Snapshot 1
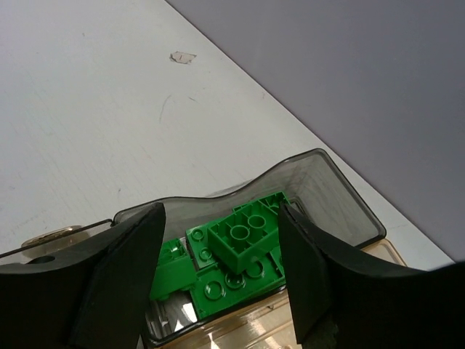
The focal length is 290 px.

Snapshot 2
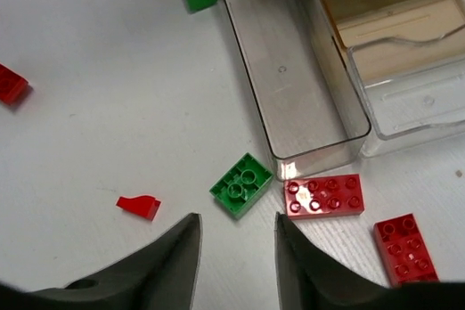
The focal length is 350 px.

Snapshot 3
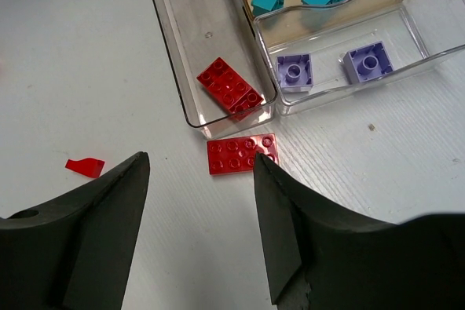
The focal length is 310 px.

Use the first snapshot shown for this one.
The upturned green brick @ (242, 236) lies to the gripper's right.
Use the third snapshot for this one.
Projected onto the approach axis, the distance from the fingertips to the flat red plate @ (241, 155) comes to 76 mm.
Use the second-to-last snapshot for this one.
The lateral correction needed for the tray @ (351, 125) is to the right.
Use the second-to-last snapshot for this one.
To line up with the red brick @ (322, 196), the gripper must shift right.
